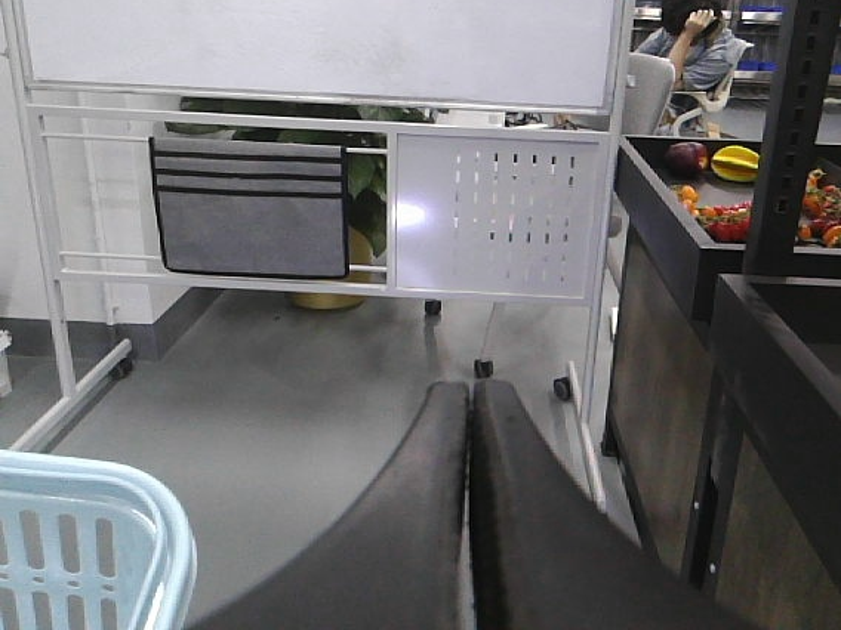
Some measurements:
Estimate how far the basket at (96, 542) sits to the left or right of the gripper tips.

16.3 centimeters left

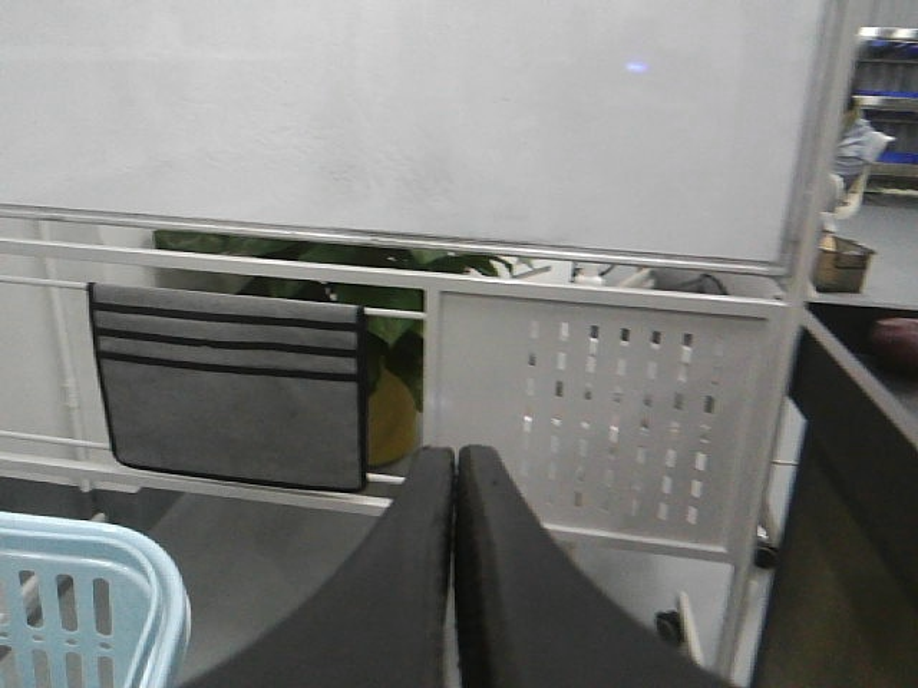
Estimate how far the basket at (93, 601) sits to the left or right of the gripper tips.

17.9 centimeters left

